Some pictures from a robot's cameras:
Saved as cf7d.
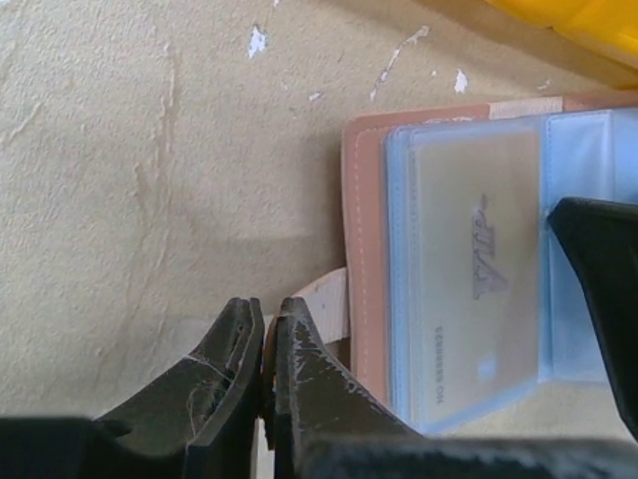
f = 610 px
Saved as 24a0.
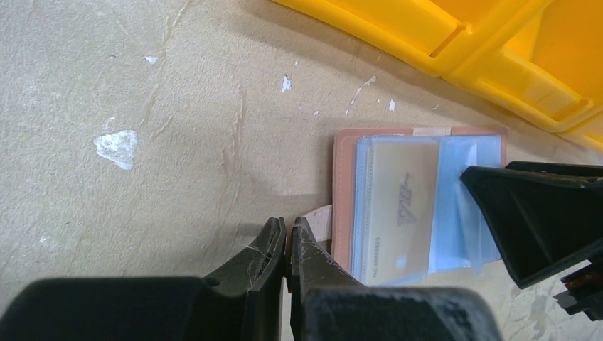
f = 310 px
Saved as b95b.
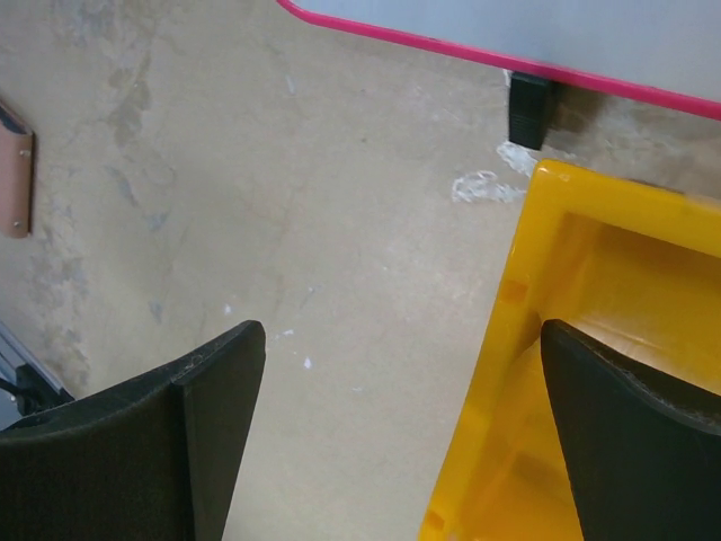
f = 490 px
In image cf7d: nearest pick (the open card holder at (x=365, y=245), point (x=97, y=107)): point (x=97, y=107)
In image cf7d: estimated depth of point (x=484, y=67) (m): 0.202
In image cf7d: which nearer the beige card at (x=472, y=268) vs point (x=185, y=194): point (x=185, y=194)
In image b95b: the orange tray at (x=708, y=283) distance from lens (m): 0.156
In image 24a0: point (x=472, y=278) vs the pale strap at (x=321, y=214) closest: pale strap at (x=321, y=214)
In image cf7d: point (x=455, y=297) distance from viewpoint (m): 0.191
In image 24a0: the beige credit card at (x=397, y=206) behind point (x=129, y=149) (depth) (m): 0.051
